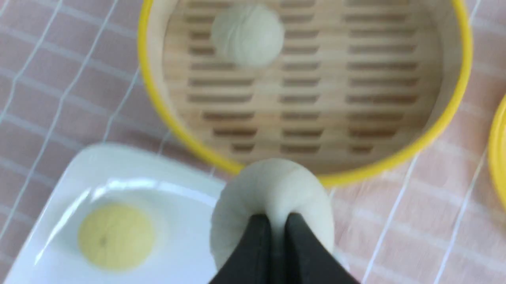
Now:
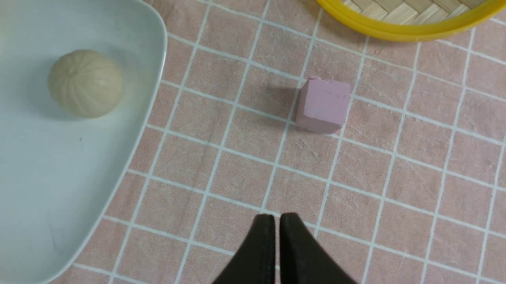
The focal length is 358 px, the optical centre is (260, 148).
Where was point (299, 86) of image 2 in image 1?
out of view
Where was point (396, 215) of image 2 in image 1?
out of view
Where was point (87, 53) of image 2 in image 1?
out of view
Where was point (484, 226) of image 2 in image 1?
out of view
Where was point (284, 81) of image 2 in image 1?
out of view
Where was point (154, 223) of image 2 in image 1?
out of view
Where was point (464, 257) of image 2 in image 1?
out of view
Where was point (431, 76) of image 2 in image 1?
out of view
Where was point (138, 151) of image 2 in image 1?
out of view
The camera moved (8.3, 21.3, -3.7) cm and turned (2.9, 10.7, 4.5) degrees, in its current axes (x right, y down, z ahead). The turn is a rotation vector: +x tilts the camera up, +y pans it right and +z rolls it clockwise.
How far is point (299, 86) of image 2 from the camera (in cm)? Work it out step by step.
Match in image 1: out of view, so can't triangulate
Estimated depth ~ 31.9 cm
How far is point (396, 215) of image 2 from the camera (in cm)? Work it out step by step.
Match in image 1: out of view, so can't triangulate
Estimated depth ~ 30.6 cm
